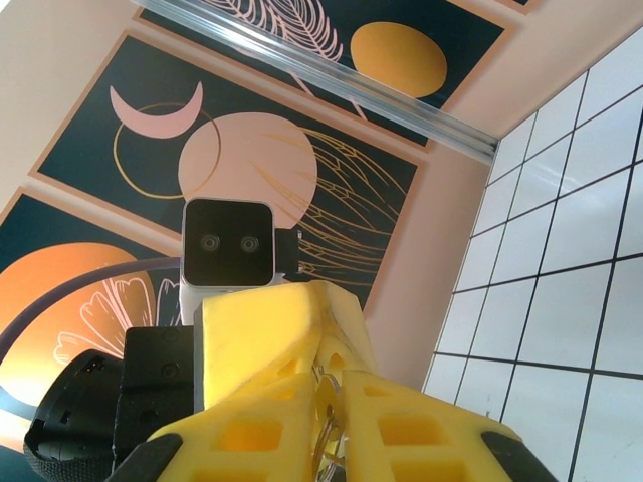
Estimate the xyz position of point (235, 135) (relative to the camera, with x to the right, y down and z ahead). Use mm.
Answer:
(-159, -204, 735)

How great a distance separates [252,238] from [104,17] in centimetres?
79.6

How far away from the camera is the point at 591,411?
306 mm

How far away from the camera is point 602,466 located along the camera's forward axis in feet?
0.917

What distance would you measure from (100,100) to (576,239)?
770mm

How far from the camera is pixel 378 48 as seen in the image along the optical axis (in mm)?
683

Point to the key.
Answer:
(327, 427)

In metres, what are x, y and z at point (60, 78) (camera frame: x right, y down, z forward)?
(-0.470, -0.300, 0.709)

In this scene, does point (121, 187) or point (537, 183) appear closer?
point (537, 183)

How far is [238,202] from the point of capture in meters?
0.191

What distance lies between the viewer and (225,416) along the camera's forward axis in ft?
0.229

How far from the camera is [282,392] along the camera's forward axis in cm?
7.8

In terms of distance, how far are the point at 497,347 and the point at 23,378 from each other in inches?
26.95

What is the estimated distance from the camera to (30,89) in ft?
2.286

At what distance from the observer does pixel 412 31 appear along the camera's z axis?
24.59 inches

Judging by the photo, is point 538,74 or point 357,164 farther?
point 357,164

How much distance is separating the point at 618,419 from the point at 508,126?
561 mm

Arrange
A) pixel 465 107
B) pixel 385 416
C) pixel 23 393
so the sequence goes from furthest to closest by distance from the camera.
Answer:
pixel 465 107
pixel 23 393
pixel 385 416
